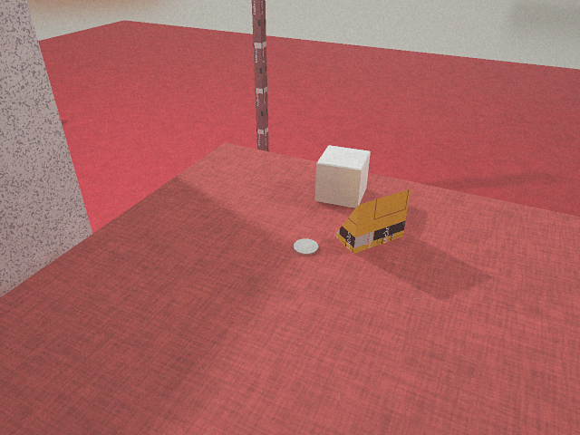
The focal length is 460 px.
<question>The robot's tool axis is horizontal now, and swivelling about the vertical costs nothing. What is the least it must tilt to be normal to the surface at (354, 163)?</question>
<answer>89°.</answer>
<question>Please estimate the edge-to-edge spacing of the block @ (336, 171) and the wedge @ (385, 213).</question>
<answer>0.027 metres.</answer>
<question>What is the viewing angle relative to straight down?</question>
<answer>57°.</answer>
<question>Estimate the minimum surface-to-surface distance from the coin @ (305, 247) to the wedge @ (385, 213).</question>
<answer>0.021 metres.</answer>
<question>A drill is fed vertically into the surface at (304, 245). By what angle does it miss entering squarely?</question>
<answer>0°.</answer>
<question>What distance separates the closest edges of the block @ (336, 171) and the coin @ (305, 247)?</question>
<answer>0.068 metres.</answer>
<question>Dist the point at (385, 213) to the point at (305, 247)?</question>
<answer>0.076 metres.</answer>
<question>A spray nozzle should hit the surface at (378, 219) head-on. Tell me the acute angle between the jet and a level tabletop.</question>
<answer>0°.</answer>
